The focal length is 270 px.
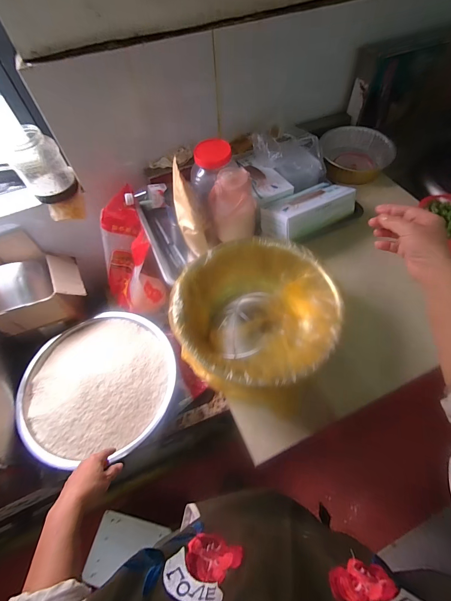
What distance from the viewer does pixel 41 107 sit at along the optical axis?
0.640 meters

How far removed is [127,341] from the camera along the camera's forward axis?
0.880 m

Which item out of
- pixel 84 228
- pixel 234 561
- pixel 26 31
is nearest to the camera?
pixel 234 561

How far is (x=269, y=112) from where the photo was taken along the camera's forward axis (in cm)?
81.5

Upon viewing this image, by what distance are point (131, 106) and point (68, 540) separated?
0.949 metres

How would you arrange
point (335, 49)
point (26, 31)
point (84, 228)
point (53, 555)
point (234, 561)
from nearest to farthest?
point (234, 561) < point (53, 555) < point (26, 31) < point (335, 49) < point (84, 228)

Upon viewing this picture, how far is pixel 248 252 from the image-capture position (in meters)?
0.642

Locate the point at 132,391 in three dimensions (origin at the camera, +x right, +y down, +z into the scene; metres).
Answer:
(-0.263, 0.258, 0.772)

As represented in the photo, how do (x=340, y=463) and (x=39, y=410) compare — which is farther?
(x=340, y=463)

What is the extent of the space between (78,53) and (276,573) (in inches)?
37.14

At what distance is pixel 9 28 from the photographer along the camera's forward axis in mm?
534

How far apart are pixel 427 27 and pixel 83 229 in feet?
4.081

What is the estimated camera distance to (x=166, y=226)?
869 millimetres

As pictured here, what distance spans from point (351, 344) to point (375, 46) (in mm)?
871

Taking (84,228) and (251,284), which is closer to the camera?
(251,284)

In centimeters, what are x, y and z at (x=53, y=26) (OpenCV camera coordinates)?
(-35.5, -56.6, 56.5)

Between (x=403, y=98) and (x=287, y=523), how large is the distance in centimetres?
119.5

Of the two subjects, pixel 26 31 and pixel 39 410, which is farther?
pixel 39 410

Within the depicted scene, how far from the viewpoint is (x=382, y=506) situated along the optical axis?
98.9cm

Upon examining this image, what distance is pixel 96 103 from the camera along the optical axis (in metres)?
0.705

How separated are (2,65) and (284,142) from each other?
2.329 feet

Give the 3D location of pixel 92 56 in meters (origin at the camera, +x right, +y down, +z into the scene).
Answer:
(-0.307, -0.564, 0.633)

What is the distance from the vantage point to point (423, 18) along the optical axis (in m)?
0.773
